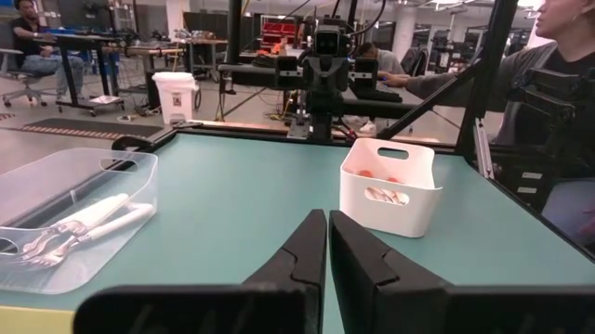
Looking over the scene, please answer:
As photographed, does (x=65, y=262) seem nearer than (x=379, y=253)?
No

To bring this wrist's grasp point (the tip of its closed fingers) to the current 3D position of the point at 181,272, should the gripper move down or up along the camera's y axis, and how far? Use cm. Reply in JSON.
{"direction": "down", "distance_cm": 9.3}

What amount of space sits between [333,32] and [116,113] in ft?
13.816

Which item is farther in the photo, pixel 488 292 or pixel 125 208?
pixel 125 208

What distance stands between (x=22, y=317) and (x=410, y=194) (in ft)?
1.263

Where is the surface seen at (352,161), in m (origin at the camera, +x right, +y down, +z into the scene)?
(0.091, -0.014, 0.519)

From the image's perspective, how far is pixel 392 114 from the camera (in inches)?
41.35

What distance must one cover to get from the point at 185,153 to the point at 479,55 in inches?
26.84

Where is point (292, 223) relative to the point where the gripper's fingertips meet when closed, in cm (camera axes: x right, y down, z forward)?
(-2.1, 5.7, 32.1)

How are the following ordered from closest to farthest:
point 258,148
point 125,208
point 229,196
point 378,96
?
1. point 125,208
2. point 229,196
3. point 258,148
4. point 378,96

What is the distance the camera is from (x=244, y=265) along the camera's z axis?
343mm

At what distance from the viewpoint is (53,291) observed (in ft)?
0.958

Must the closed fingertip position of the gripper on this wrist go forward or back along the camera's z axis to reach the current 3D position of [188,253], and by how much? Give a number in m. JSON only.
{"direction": "forward", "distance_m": 0.246}

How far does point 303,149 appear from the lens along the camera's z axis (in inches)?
28.18

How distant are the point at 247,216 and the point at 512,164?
0.668 m

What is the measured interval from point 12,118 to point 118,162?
14.235 feet

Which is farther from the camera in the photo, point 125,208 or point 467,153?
point 467,153

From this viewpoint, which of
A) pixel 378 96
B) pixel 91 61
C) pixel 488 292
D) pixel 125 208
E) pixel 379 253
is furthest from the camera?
pixel 91 61

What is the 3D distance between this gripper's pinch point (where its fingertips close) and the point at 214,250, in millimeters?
292

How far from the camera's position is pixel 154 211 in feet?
1.417

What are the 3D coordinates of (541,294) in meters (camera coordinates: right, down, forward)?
(0.028, 0.015, 0.035)

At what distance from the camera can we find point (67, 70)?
3665 millimetres

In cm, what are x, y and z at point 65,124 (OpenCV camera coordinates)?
(-269.4, -51.8, 341.9)

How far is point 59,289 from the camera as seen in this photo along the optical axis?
29.5 cm

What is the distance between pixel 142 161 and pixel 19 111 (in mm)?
4678

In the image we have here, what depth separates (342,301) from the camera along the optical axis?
0.277 ft

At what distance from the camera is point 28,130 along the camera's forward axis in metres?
3.164
